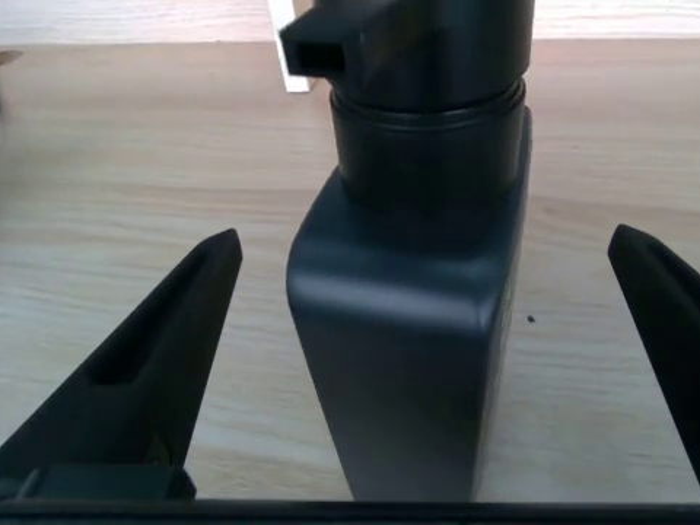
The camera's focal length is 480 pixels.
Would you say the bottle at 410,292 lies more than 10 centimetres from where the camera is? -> no
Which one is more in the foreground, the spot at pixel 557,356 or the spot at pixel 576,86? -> the spot at pixel 557,356
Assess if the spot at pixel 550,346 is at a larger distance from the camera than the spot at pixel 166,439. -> yes
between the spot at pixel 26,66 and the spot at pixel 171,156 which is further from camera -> the spot at pixel 26,66
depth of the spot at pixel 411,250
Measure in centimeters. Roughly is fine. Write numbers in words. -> eight centimetres
